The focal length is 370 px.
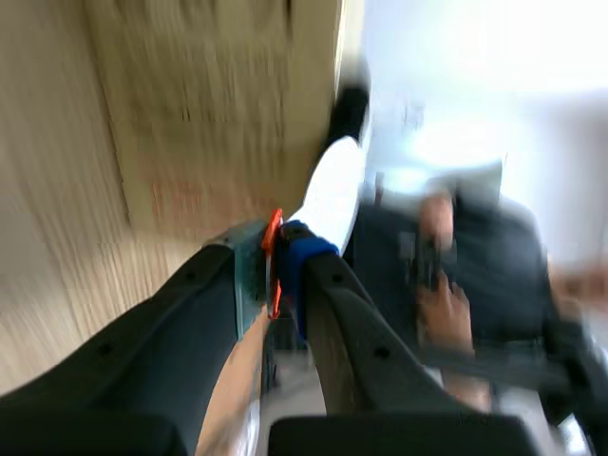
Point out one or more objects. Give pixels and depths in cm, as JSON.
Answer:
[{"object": "white paddle", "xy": [332, 190], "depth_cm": 17.9}]

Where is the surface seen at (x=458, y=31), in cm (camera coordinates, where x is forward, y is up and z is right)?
(186.7, 98.3, 75.4)

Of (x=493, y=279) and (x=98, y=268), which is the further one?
(x=493, y=279)

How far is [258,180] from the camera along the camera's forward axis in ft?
0.570

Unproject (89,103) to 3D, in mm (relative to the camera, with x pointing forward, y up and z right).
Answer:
(163, 54, -97)

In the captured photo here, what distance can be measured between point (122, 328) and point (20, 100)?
11.3cm

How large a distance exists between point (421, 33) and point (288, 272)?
2.204 meters

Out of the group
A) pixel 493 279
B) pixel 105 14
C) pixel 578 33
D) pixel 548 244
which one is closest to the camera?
pixel 105 14

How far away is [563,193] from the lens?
8.083ft

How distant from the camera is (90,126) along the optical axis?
167 millimetres

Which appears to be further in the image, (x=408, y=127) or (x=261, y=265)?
(x=408, y=127)

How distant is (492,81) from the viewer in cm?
224.3

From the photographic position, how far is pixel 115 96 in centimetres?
16.8

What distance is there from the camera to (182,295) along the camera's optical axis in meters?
0.077

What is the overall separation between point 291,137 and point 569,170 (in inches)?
114.44

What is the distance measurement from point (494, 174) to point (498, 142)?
23.6 centimetres

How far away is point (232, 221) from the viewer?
0.622ft

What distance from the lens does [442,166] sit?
2.710 m
